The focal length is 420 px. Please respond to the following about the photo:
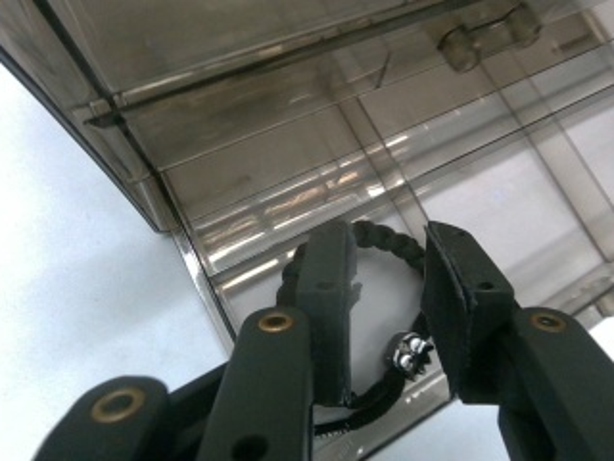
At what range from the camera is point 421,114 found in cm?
17.5

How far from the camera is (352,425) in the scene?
0.13 m

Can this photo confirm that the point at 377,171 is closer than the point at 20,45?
No

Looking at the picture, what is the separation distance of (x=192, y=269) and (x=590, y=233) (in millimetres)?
162

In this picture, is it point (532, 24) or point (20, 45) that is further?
point (532, 24)

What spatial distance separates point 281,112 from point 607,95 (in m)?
0.17

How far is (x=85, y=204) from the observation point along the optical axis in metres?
0.15

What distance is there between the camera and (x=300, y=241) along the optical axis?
15.5 centimetres

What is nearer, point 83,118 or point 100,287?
point 83,118

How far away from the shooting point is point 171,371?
13.9 cm

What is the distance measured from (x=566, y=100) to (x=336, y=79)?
0.442 ft

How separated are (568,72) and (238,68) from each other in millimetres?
176

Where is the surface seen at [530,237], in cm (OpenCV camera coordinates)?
(9.2, 0.3, 16.4)

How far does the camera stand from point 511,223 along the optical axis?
0.540 feet

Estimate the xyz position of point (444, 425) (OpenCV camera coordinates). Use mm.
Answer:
(48, 68, 140)

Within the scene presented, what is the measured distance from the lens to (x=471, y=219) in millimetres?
164

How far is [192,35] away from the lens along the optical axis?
8.2cm

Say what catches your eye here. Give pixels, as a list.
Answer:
- black beaded bracelet [386, 241]
